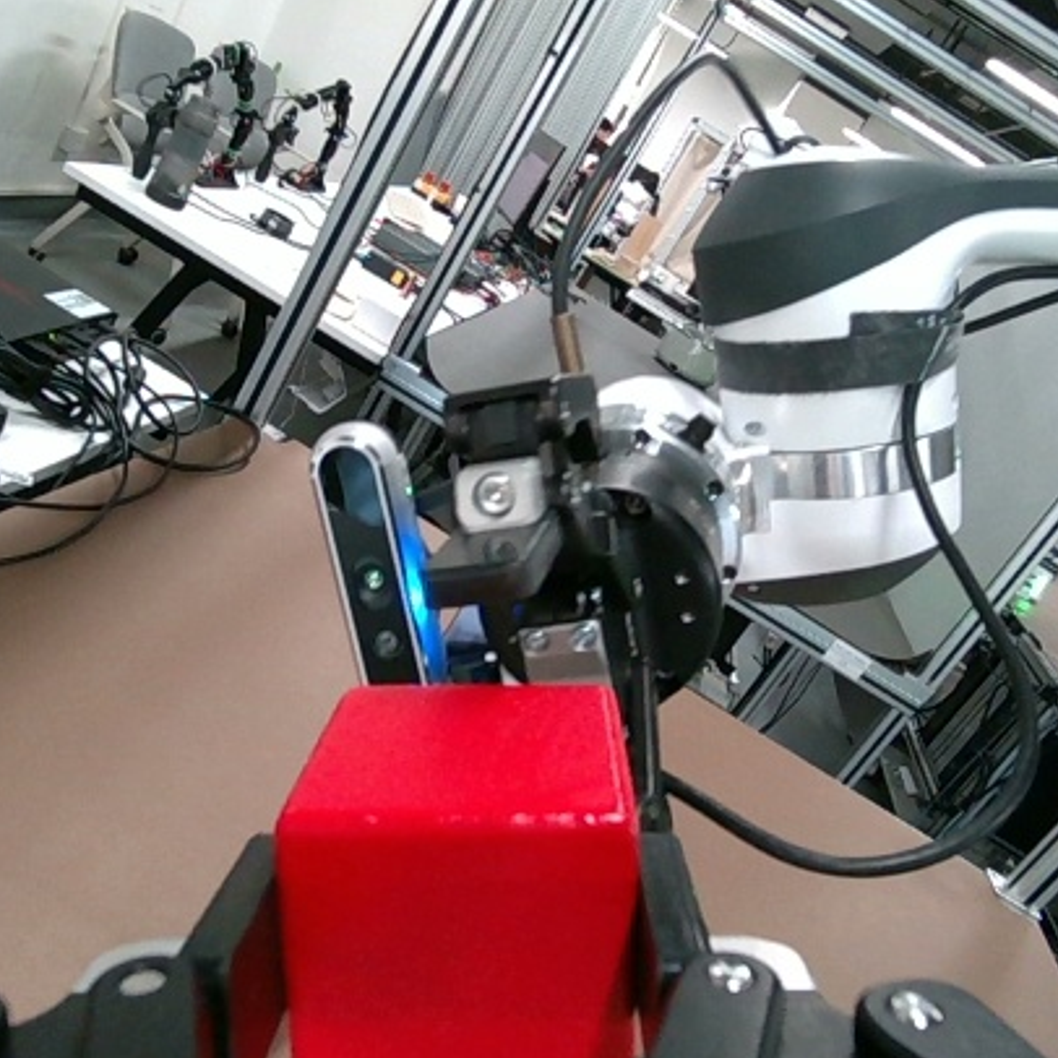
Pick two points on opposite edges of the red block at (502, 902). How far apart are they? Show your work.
Physical span ≈ 5.0 cm
Edges: (282, 902), (637, 902)
Span in pixels = 637 - 282 = 355 px
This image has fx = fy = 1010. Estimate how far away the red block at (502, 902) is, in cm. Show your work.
Depth = focal length · physical span / span in pixels = 1010 · 5.0 / 355 = 14.2 cm
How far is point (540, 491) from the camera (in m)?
0.285
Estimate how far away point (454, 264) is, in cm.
194.3
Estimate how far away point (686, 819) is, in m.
1.055
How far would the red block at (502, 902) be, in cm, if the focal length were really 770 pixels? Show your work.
Depth = focal length · physical span / span in pixels = 770 · 5.0 / 355 = 10.8 cm
